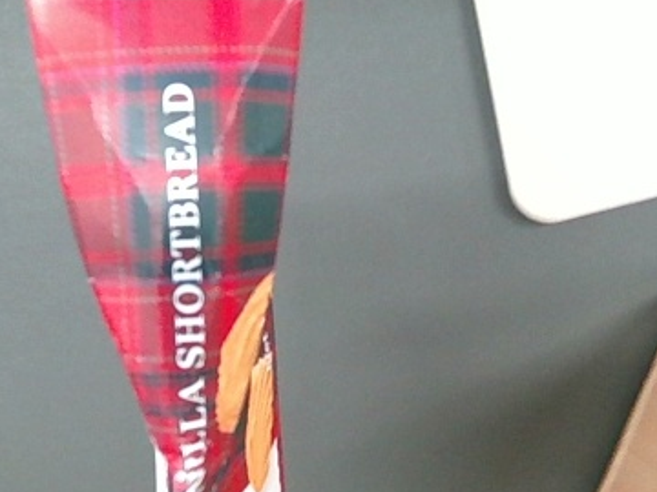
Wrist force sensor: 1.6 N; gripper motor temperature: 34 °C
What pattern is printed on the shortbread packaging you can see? A tartan plaid
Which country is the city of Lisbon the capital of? Lisbon is the capital of Portugal.
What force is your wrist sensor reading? My wrist sensor is reading 1.6 N.
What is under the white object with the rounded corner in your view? A plain grey surface
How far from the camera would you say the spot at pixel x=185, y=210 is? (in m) Approx. 0.109 m
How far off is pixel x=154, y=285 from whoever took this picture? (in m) Approx. 0.111 m
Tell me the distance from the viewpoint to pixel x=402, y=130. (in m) Approx. 0.575 m
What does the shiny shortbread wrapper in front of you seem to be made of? Thin plastic film
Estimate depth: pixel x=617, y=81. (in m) Approx. 0.587 m
